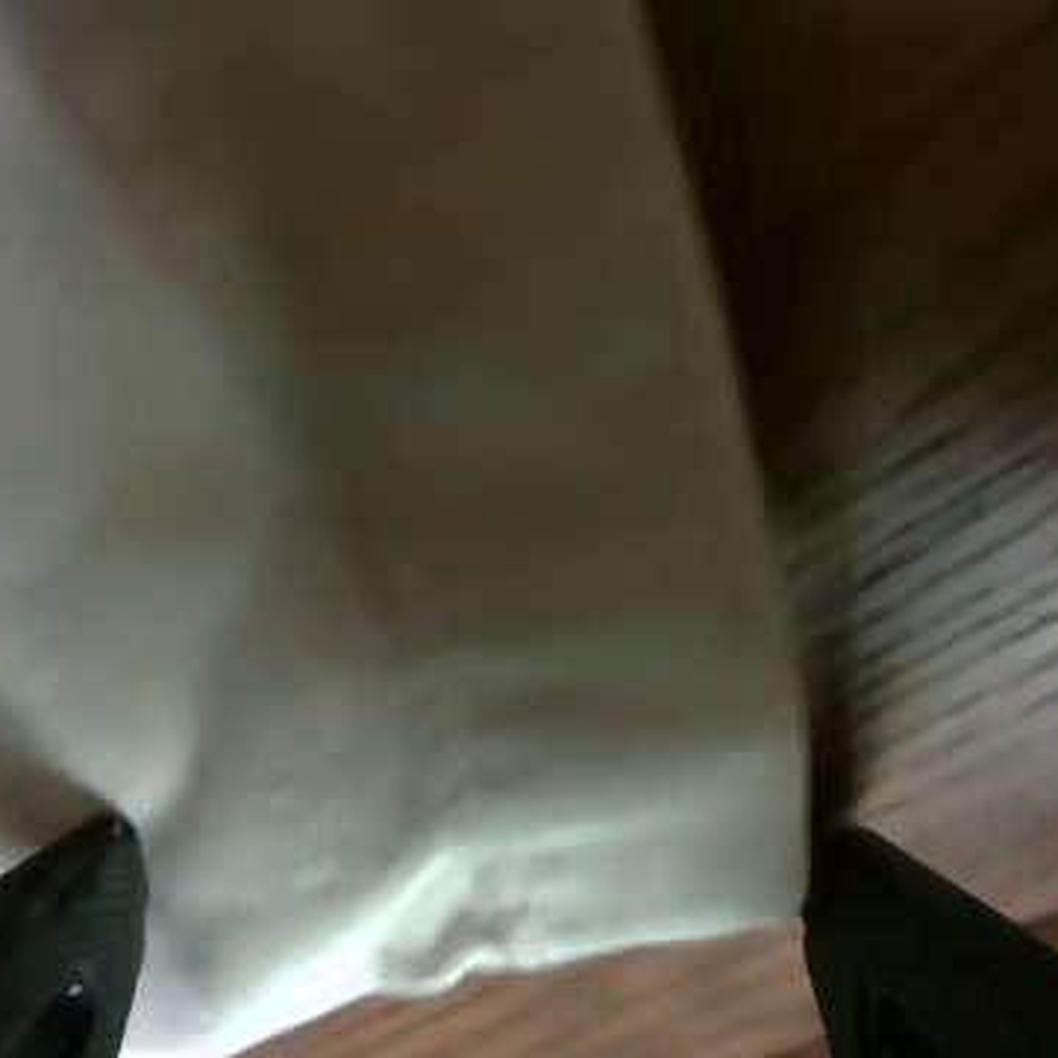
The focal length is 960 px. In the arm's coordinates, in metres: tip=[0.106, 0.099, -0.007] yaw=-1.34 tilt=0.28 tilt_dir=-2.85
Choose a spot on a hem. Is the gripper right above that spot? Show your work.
Hem: at (624, 900)
Spot straight below the gripper: (471, 849)
Offset right in the picture ≈ 0.017 m
Offset up in the picture ≈ -0.008 m
Picture right, in the arm's axes = (cos(yaw), sin(yaw)) = (cos(-1.34), sin(-1.34)) = (0.229, -0.973)
Picture up, in the arm's axes = (-sin(yaw), cos(yaw)) = (0.973, 0.229)
Move = offset right · picture right + offset up · picture up = 0.017 · (0.229, -0.973) + (-0.008) · (0.973, 0.229) = (-0.004, -0.018) m
Goal = tip + move = (0.106, 0.099) + (-0.004, -0.018) = (0.102, 0.081) m
Length of the move = √((-0.004)² + (-0.018)²) = 0.018 m
Lined up (within 0.02 m)? 0.018 < 0.02, so yes
